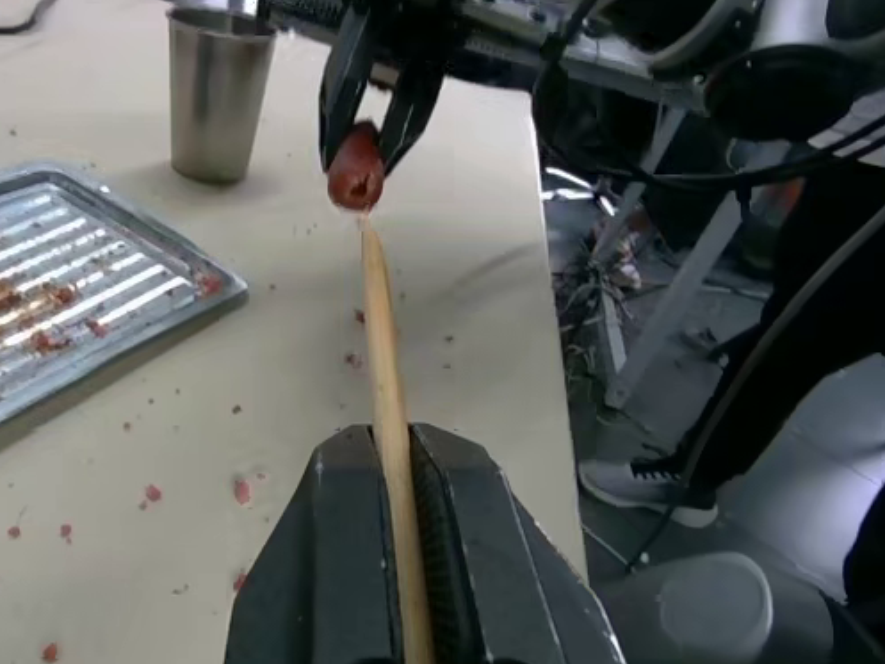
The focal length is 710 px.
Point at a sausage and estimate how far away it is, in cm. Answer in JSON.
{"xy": [355, 173], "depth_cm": 24.3}
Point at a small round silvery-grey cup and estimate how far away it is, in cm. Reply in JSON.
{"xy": [216, 93], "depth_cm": 39.8}
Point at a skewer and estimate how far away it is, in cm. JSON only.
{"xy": [383, 376], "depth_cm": 10.9}
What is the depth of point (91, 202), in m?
0.372
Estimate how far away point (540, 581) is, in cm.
6.7
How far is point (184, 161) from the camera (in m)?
0.429
